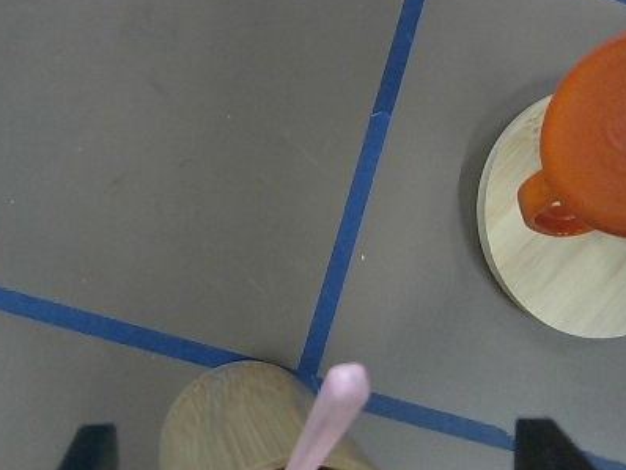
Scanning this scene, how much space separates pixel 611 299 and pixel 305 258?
15.5 cm

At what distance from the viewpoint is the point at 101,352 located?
33.7cm

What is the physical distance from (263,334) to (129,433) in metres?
0.077

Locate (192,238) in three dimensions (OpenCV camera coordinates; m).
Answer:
(-0.057, 0.002, 0.344)

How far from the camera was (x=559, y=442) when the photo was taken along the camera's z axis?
0.143 m

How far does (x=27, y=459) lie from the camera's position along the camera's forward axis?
1.089 ft

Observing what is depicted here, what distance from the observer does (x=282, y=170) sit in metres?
0.352

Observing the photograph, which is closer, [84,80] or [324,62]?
[84,80]

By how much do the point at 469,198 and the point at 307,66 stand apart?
10.5 centimetres

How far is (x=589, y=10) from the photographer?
38.5cm

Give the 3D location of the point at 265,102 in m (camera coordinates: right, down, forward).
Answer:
(-0.023, -0.064, 0.349)

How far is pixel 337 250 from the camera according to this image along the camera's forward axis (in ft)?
1.182

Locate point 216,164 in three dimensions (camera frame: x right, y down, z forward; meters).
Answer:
(-0.046, -0.034, 0.345)

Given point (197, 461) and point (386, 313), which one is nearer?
point (197, 461)

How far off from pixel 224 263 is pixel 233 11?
12.1 cm

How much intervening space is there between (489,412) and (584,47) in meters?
0.193

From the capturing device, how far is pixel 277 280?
1.162ft

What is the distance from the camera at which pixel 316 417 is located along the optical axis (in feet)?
0.566

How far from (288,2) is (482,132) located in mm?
117

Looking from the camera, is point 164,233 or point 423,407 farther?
point 423,407

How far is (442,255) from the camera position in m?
0.373

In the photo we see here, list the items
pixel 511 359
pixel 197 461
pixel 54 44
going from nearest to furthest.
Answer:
pixel 197 461 < pixel 54 44 < pixel 511 359

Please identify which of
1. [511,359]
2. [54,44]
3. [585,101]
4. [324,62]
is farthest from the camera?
[511,359]
